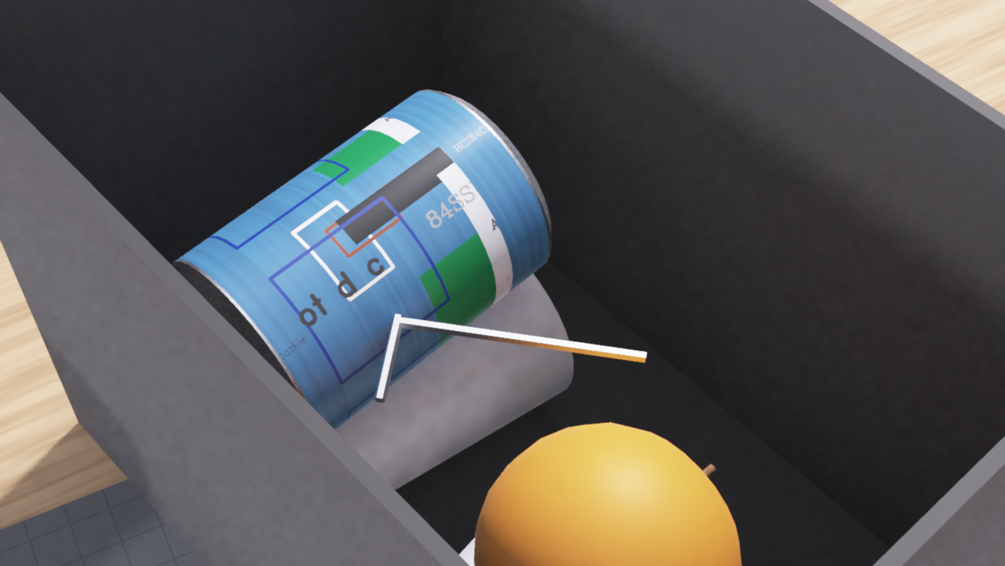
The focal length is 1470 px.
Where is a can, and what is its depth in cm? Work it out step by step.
Location: (377, 249)
Edge pixels: (311, 165), (435, 321)
Size in the image = √((435 - 311)² + (321 - 165)²) = 199 px
Actual size ≈ 6.5 cm
Distance from the camera = focal length · actual size / size in the image = 1470 · 6.5 / 199 = 48.0 cm
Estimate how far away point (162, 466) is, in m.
0.508
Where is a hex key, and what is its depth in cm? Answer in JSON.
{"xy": [488, 335], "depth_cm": 45.1}
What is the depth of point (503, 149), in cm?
47.5
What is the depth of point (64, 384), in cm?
56.8
